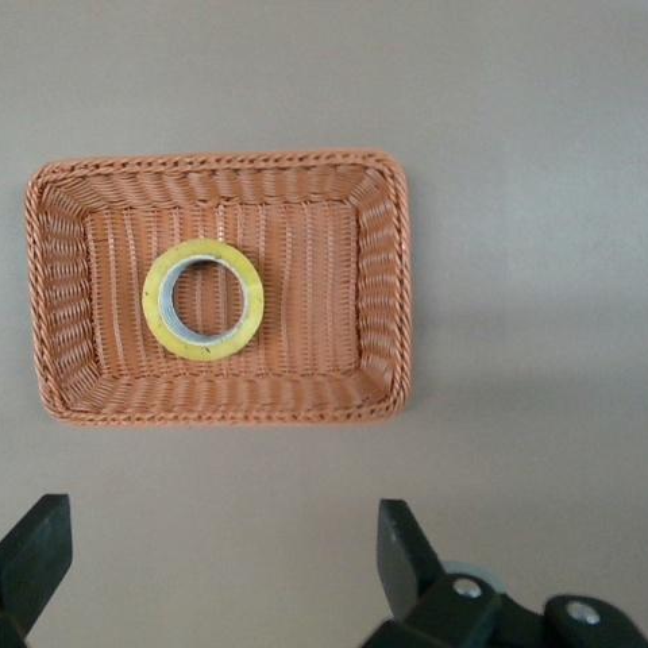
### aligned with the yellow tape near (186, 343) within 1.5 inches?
nope

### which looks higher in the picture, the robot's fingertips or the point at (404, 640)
the robot's fingertips

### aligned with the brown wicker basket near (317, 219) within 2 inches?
nope

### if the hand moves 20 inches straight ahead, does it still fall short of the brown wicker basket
nope

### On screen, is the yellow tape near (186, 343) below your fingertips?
nope

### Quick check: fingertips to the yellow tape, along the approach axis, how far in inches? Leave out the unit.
12.7

